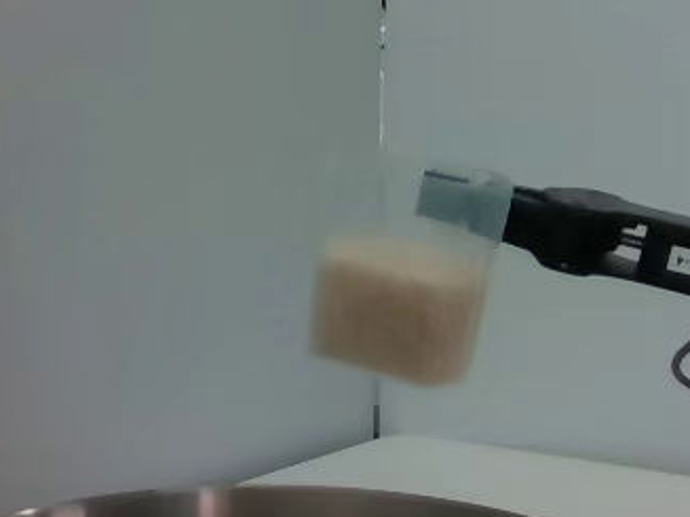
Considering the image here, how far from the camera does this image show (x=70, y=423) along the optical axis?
0.694 meters

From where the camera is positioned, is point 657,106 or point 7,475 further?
point 657,106

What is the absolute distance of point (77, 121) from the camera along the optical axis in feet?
2.244

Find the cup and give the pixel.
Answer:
(406, 298)

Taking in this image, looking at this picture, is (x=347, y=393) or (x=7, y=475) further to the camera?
(x=347, y=393)

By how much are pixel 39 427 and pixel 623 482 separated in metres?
0.372

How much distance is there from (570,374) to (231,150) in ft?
0.921

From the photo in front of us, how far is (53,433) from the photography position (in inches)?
26.89

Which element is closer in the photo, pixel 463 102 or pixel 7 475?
pixel 7 475

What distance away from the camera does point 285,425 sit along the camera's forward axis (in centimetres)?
86.5

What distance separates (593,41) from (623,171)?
0.090 m

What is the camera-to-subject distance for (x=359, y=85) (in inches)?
36.40

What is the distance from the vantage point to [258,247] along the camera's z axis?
0.833 m

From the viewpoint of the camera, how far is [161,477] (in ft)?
2.492

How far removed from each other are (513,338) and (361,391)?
0.387 feet

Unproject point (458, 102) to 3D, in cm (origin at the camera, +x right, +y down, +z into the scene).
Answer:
(8.1, -11.2, 92.2)

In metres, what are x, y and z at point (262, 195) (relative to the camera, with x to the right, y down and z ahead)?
(-0.053, -0.041, 0.834)

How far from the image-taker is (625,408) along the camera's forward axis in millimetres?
872
